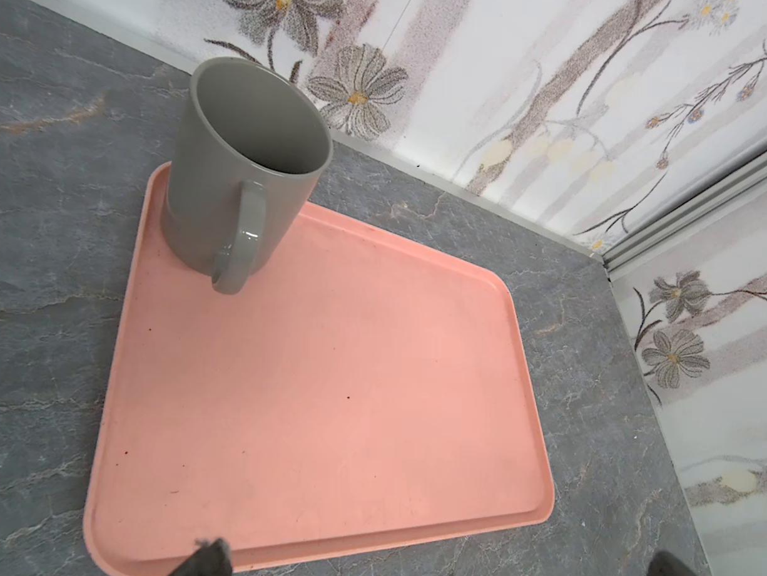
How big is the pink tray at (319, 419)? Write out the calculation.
True size: about 38.4 cm
Opposite edges: (112, 366), (544, 448)
Apparent size = sqrt((544 - 112)^2 + (448 - 366)^2) = 440 px
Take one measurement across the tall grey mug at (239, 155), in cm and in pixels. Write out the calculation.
True size: about 13.0 cm
Opposite edges: (180, 258), (283, 79)
Apparent size = sqrt((283 - 180)^2 + (258 - 79)^2) = 207 px
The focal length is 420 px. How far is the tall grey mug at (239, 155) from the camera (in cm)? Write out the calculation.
Depth = focal length * true size / apparent size = 420 * 13.0 / 207 = 26.4 cm
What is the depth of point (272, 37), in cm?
40.1
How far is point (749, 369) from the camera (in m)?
0.668
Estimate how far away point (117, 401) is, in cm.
23.9
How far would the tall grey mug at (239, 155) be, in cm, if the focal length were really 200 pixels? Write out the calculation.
Depth = focal length * true size / apparent size = 200 * 13.0 / 207 = 12.6 cm
